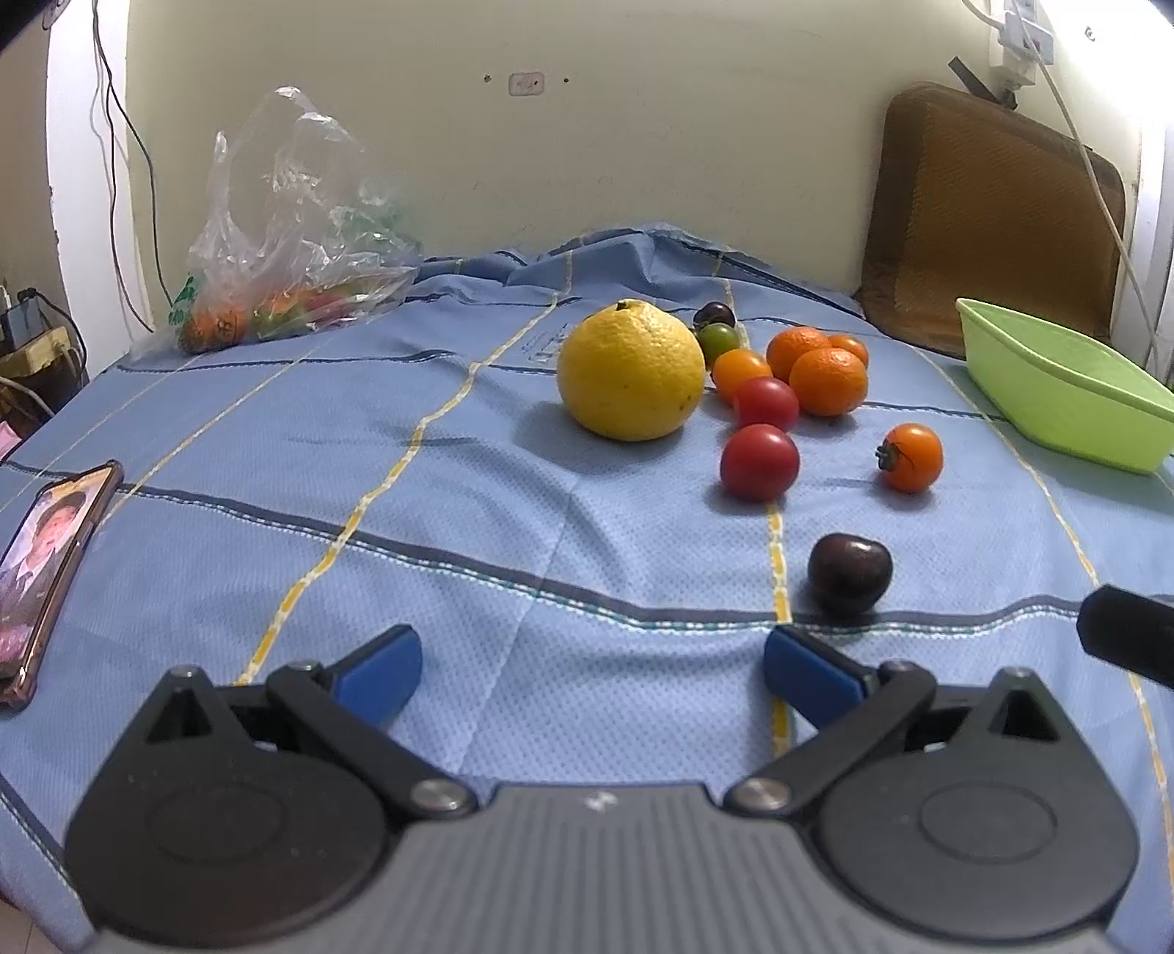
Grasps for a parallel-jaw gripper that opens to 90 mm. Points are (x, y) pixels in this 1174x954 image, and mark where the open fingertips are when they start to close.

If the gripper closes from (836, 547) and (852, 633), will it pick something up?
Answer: Yes

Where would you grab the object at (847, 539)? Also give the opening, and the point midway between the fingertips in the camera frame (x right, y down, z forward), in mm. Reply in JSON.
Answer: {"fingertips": [[756, 578], [924, 598]], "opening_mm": 60, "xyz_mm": [79, 27, 163]}

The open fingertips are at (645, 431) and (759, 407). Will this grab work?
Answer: No

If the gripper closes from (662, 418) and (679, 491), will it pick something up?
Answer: No

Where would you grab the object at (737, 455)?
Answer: [[679, 488], [813, 460]]

